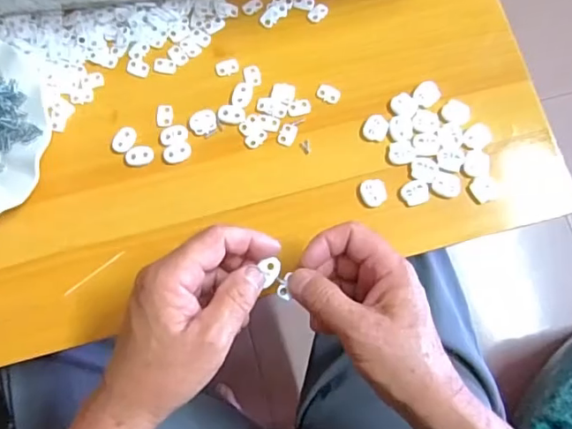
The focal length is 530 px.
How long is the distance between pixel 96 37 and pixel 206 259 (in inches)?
10.05

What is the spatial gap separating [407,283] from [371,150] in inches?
5.71

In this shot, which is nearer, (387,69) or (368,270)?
(368,270)

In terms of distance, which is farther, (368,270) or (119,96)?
(119,96)

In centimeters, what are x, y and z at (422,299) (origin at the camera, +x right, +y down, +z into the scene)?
(8.8, 5.5, 33.9)

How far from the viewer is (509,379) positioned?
0.931 metres

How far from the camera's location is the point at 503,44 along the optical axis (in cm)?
45.5

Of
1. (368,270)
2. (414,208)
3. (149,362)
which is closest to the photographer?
(149,362)

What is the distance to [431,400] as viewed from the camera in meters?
0.315

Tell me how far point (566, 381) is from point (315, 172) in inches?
19.64

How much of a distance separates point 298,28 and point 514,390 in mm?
766

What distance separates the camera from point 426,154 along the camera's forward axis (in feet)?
1.444

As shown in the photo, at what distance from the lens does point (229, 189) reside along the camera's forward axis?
441 mm

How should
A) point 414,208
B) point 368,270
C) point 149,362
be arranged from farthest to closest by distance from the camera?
point 414,208, point 368,270, point 149,362

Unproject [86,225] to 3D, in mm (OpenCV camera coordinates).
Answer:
(-163, 9, 428)

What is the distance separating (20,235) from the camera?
423 mm

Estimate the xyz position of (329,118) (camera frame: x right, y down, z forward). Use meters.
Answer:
(0.037, -0.082, 0.449)

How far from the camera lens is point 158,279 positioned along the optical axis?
1.013 ft

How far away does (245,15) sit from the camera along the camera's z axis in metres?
0.469

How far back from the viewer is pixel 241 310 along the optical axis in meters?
0.322

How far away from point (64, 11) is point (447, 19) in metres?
0.337

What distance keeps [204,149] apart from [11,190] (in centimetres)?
15.5

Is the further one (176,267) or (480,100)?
(480,100)
